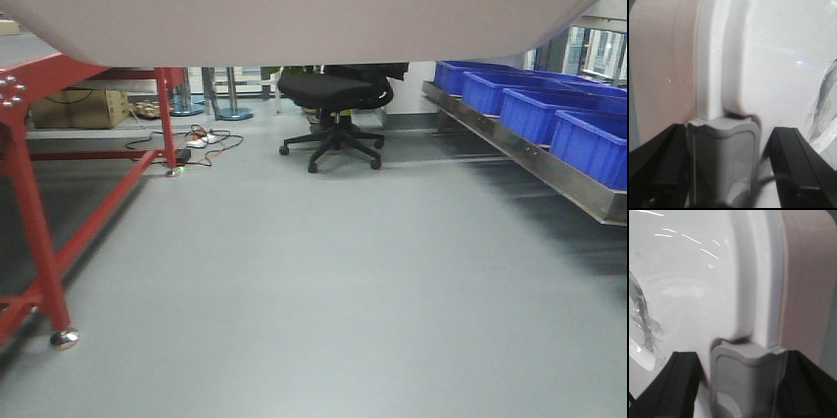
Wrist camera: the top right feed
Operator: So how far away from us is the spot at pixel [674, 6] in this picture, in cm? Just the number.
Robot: 9.0
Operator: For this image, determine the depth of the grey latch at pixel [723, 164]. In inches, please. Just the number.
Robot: 3.5
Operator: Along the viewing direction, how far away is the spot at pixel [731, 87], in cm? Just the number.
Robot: 8.9
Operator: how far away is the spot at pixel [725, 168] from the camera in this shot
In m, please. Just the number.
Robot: 0.092
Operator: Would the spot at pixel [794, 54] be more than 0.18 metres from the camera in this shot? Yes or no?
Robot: No.
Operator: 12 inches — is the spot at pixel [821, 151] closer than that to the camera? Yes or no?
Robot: Yes.
